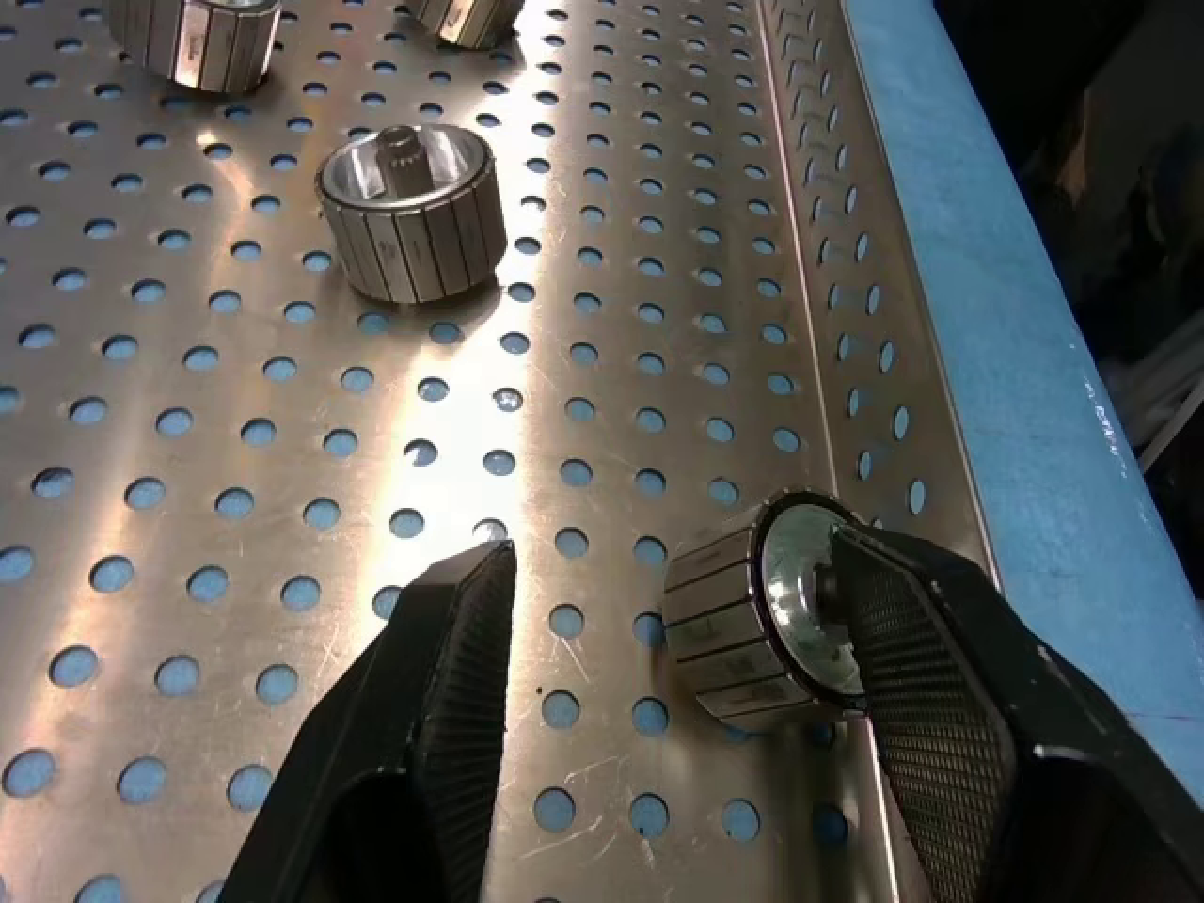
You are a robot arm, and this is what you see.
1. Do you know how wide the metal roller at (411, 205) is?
Best guess: 4cm.
